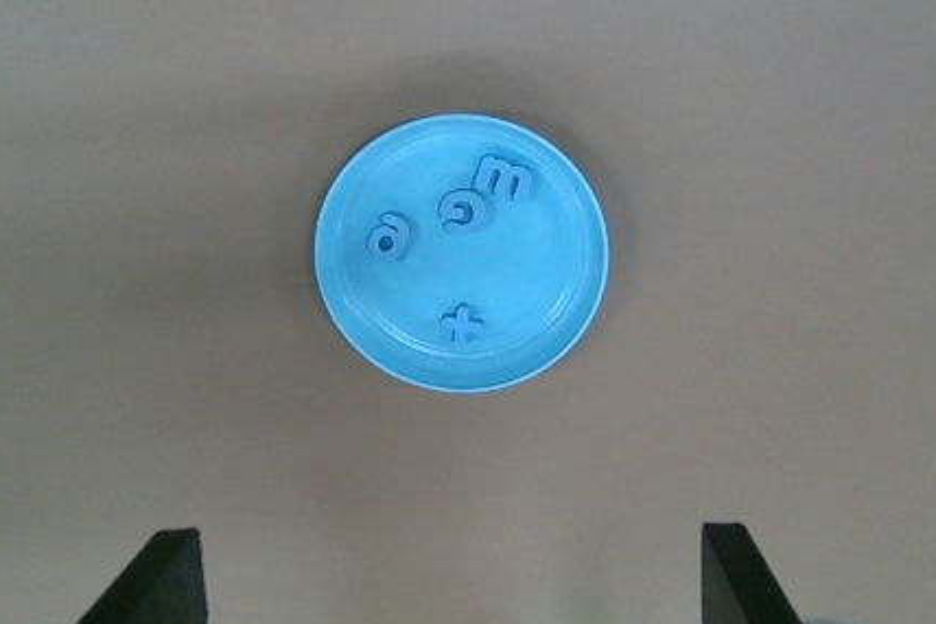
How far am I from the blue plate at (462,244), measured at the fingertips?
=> 42.8 cm
